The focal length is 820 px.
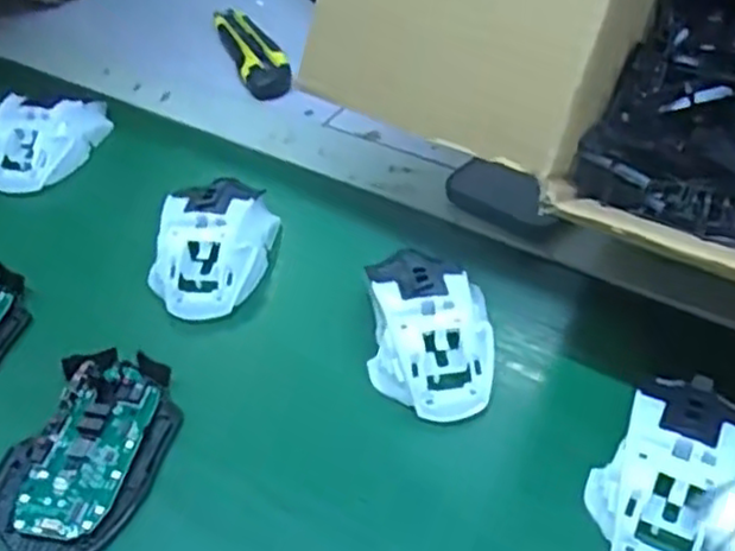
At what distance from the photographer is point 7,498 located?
0.391 meters

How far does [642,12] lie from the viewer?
40.5 centimetres

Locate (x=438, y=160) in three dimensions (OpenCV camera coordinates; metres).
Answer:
(0.051, -0.081, 0.585)

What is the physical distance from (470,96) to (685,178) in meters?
0.496

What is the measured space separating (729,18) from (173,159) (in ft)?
1.188

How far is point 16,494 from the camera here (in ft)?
1.281

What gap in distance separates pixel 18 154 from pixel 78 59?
17.5 cm

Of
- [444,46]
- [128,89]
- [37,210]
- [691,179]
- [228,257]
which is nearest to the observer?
[691,179]

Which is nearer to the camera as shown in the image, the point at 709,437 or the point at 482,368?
the point at 709,437

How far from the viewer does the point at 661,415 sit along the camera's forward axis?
0.376m

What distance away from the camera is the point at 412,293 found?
0.439m

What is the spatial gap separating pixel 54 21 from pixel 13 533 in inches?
21.76

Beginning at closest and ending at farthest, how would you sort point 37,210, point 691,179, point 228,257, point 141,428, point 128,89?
1. point 691,179
2. point 141,428
3. point 228,257
4. point 37,210
5. point 128,89

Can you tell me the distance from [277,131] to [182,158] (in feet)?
0.250

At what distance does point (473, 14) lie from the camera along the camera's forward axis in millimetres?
806

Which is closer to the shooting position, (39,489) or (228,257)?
(39,489)

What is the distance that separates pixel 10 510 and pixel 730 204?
35.8 cm

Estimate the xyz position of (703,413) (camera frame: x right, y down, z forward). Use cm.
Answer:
(15.3, 6.3, 37.5)

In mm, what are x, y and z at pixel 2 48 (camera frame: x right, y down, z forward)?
(-316, -197, 712)

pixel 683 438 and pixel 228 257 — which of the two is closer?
pixel 683 438

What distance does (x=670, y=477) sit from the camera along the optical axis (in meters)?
0.360

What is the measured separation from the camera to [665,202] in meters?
0.368

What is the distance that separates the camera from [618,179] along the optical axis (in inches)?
14.57
